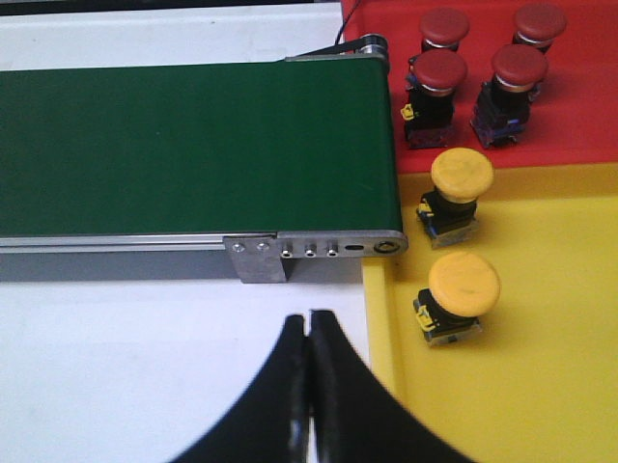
- Is the yellow button seen at (464, 282) small enough across to fit a 0.6 in opening? Return a boolean.
- False
- Work out how far the red tray seen at (572, 129) is from the camera's viewpoint.
- 15.8 in.
